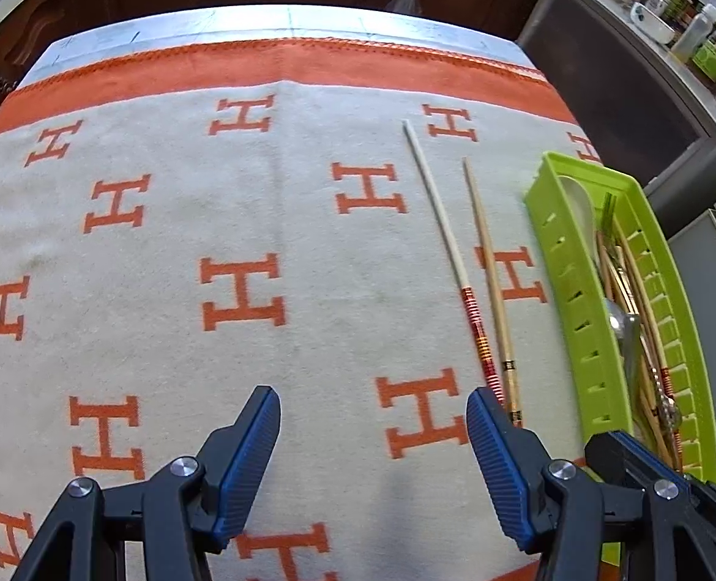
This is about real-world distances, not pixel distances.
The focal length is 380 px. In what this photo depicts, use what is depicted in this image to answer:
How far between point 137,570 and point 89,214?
0.219m

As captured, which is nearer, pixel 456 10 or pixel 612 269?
pixel 612 269

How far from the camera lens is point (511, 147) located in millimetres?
303

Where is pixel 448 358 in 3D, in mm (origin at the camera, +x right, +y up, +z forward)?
(52, -39, 208)

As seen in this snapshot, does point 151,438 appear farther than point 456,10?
No

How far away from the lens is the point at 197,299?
0.196 m

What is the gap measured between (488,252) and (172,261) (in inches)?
7.82

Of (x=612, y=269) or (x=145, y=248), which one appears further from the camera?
(x=612, y=269)

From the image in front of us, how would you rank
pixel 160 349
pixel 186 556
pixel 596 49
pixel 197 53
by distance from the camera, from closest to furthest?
pixel 186 556 < pixel 160 349 < pixel 197 53 < pixel 596 49

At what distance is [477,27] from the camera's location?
2.611ft

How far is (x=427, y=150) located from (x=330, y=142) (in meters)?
0.076

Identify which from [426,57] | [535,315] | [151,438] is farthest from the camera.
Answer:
[426,57]

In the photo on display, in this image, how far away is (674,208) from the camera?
1.678 ft

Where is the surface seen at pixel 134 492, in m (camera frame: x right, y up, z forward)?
(-0.053, -0.047, 0.068)

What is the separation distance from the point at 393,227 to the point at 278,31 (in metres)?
0.280

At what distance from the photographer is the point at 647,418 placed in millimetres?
200

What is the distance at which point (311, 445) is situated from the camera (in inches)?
6.90

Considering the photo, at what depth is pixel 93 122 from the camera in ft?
0.778

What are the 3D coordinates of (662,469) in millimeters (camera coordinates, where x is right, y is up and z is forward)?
(122, -71, 101)

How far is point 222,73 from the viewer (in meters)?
0.281

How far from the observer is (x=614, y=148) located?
59.7 centimetres

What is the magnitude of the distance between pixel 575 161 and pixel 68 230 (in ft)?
1.221

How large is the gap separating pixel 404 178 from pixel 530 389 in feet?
0.544
